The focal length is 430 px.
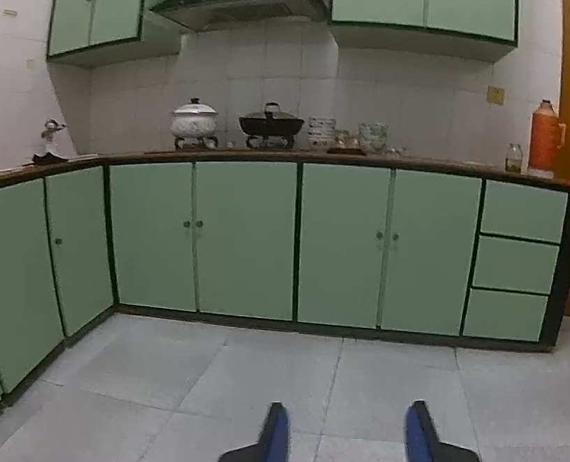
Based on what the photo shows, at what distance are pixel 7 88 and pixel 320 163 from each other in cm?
165.4

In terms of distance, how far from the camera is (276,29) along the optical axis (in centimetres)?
215.2

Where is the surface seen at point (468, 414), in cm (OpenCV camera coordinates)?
(61.3, 61.1, 125.7)

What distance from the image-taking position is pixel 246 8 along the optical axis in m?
1.874

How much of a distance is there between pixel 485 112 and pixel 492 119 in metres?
0.051

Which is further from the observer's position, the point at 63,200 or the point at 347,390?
the point at 63,200

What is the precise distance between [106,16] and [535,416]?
261.5cm

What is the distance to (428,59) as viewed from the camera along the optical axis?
200.9 centimetres

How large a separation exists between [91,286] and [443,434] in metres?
1.618

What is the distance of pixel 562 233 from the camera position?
4.960 ft

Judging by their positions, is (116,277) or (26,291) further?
(116,277)

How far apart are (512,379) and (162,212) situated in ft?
5.455

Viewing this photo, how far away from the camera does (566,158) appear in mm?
1927

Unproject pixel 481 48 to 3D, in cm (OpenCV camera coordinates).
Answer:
(84.8, -87.4, 169.5)

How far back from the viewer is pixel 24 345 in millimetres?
1372

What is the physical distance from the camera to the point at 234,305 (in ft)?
6.347

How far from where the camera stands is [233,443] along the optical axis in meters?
1.153

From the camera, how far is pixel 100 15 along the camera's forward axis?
1.892 m

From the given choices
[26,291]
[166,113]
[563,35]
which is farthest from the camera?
[166,113]

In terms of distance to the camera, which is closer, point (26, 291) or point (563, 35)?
point (26, 291)

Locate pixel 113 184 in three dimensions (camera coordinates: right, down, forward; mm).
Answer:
(-821, -242, 1943)

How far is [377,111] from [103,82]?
167.4cm

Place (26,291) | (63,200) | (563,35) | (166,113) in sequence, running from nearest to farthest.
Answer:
1. (26,291)
2. (63,200)
3. (563,35)
4. (166,113)
